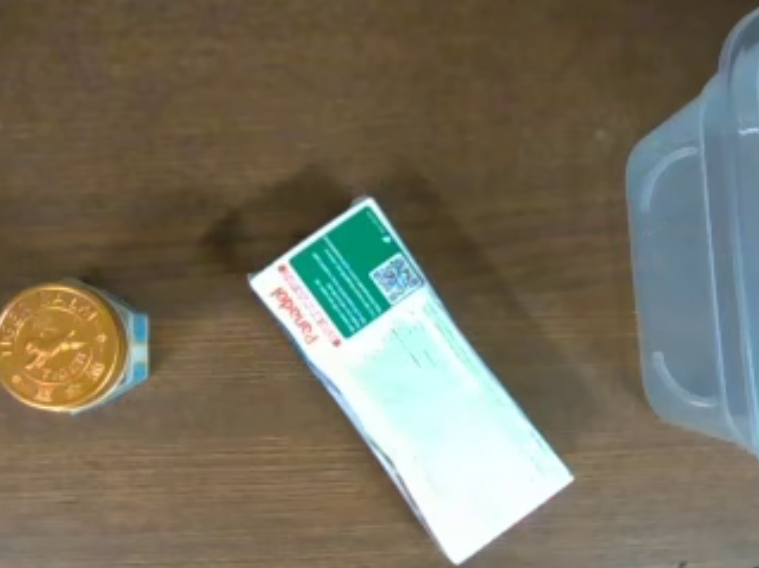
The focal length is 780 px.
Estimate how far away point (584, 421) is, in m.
0.299
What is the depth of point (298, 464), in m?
0.290
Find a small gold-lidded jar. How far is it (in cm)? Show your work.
Pixel: (70, 336)
Opposite edges: (70, 281), (70, 412)
Size in pixels = 412 - 281 = 131 px
Physical size ≈ 4.0 cm
Distance = focal length · physical size / size in pixels = 780 · 4.0 / 131 = 23.8 cm
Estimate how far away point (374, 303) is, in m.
0.263
